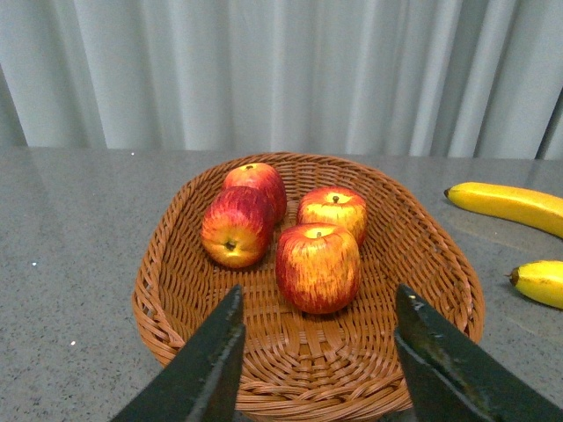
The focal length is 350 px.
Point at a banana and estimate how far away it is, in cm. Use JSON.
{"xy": [538, 279], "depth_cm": 30.4}
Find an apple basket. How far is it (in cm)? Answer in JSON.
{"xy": [319, 368], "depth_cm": 24.1}
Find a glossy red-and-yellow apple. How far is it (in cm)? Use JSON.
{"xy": [260, 176], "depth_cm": 36.3}
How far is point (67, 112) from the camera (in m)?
0.662
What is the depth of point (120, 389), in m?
0.236
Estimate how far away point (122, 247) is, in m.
0.382
